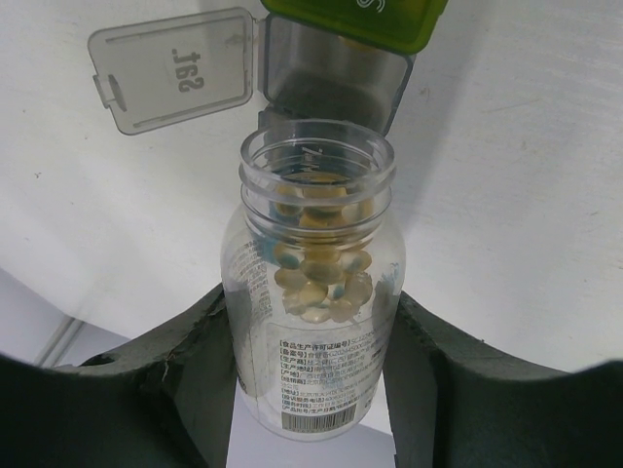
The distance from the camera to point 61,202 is 29 centimetres.
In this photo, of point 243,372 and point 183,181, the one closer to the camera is point 243,372.
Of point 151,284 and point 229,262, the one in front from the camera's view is point 229,262.
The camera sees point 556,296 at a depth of 18 centimetres.
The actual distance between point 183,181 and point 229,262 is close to 12 centimetres.
